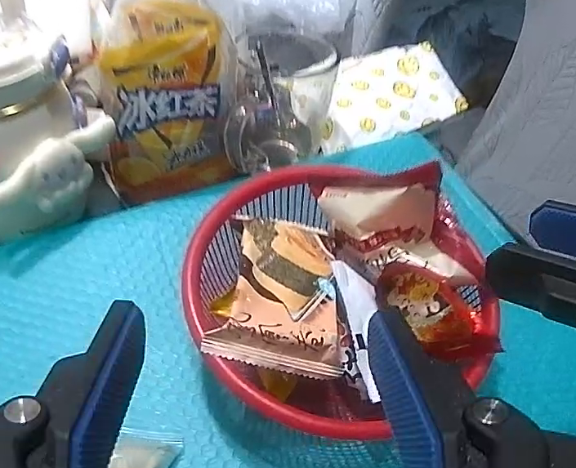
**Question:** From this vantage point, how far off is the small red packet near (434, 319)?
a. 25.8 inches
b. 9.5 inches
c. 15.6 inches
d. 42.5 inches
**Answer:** b

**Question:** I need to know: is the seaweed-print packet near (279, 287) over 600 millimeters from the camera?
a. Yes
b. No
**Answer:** b

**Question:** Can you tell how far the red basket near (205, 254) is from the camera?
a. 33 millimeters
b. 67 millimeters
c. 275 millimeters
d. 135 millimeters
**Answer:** c

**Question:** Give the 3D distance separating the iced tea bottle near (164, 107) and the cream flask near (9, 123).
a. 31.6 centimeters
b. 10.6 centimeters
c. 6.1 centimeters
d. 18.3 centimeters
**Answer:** b

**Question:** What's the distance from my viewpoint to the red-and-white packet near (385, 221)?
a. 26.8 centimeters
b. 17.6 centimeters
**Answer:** a

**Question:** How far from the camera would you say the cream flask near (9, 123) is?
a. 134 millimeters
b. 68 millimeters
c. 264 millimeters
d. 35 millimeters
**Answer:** c

